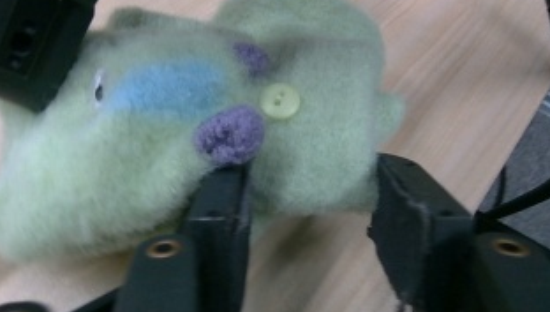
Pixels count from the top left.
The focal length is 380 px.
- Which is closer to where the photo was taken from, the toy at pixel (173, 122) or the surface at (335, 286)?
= toy at pixel (173, 122)
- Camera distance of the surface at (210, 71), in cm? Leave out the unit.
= 9.8
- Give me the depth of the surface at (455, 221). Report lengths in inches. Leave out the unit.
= 2.7
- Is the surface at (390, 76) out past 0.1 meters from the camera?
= Yes
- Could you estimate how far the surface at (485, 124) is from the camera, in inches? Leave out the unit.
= 5.9
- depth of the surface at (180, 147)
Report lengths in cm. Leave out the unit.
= 8.8
